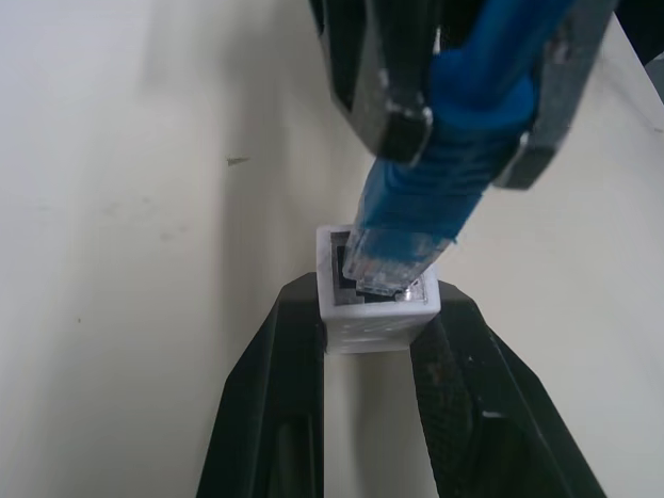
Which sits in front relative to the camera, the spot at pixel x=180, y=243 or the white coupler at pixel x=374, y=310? white coupler at pixel x=374, y=310
